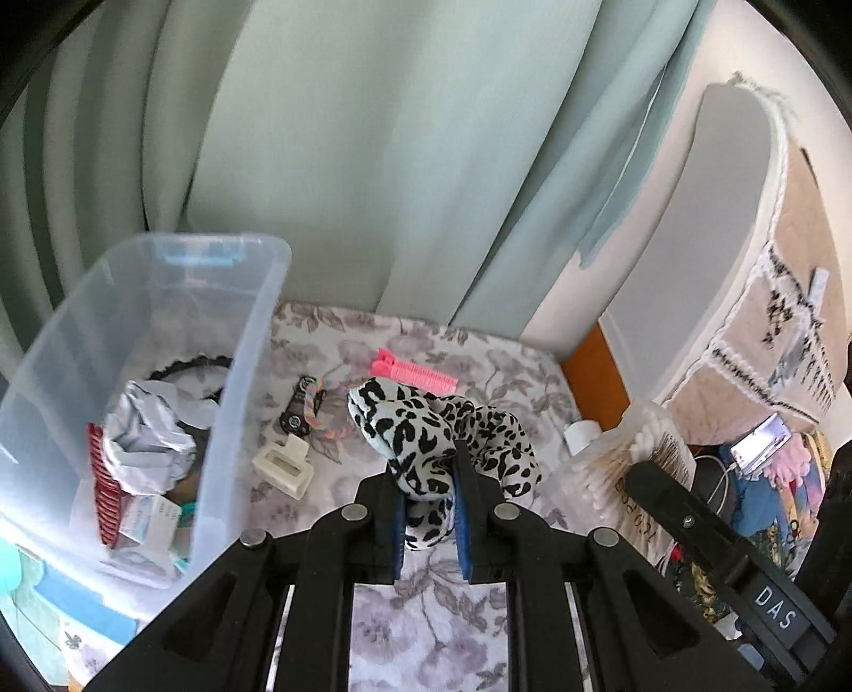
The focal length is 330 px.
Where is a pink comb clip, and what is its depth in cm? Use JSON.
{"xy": [416, 370], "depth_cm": 40.4}
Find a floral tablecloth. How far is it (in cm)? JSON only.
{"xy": [426, 628], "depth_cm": 22.0}
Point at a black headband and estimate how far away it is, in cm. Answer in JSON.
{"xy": [192, 365], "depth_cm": 31.6}
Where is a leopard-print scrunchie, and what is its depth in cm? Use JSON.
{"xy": [426, 426], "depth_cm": 10.3}
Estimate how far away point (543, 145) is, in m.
0.29
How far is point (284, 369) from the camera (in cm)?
37.1
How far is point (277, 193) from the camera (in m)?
0.29
